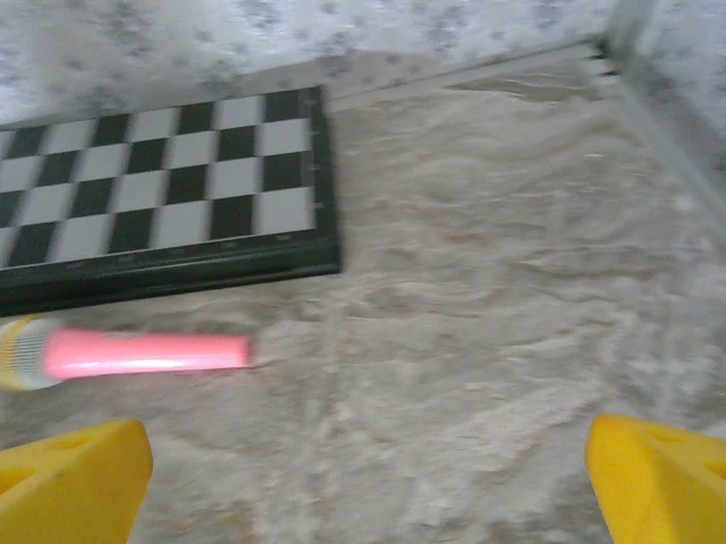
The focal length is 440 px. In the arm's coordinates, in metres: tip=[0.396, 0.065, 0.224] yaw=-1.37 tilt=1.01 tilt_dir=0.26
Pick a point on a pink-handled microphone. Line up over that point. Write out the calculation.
Pink-handled microphone: at (43, 354)
Where the gripper would land: (405, 511)
Error right in the picture ≈ -0.232 m
Error up in the picture ≈ 0.094 m
Picture right, in the arm's axes = (cos(yaw), sin(yaw)) = (cos(-1.37), sin(-1.37)) = (0.199, -0.980)
Picture up, in the arm's axes = (-sin(yaw), cos(yaw)) = (0.980, 0.199)
Move = error right × picture right + error up × picture up = -0.232 × (0.199, -0.980) + 0.094 × (0.980, 0.199) = (0.046, 0.246) m
Goal = tip + move = (0.396, 0.065) + (0.046, 0.246) = (0.442, 0.311) m
Distance to move = √(0.046² + 0.246²) = 0.250 m
Lined up already (within 0.02 m)? 0.250 ≥ 0.02, so no
